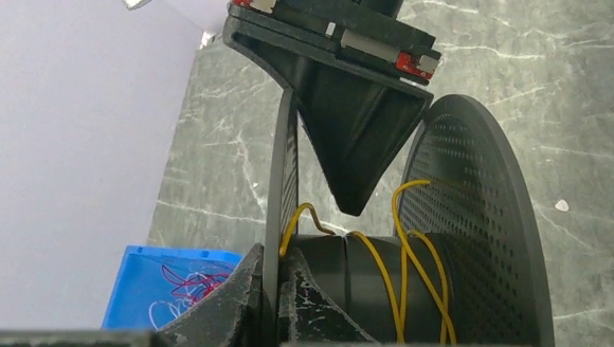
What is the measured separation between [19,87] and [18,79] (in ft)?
0.036

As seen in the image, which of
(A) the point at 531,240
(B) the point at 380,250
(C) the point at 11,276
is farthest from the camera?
(C) the point at 11,276

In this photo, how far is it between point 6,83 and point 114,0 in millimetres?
254

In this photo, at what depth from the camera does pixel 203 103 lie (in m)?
0.831

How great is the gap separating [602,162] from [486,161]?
0.291 metres

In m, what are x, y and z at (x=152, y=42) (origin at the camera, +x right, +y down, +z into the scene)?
(-0.288, -0.243, 0.862)

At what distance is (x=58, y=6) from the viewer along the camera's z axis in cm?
73.6

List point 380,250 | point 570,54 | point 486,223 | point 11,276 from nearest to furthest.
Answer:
point 486,223
point 380,250
point 570,54
point 11,276

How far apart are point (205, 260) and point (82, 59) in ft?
1.547

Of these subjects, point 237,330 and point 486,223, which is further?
point 486,223

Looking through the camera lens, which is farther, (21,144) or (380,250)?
(21,144)

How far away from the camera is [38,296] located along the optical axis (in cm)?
63.1

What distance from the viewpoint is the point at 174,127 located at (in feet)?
2.837

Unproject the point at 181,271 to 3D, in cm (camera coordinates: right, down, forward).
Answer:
(-16.3, 12.8, 58.4)

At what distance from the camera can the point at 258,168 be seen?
64.8 centimetres

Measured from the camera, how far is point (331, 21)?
19.2 cm

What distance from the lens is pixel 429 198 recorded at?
182mm

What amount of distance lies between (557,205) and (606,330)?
10.1 cm

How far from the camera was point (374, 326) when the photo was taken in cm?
15.6

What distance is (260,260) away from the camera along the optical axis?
0.411ft

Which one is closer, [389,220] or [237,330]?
[237,330]

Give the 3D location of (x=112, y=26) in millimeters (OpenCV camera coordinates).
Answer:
(-339, -255, 804)

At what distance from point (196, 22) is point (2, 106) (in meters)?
0.419
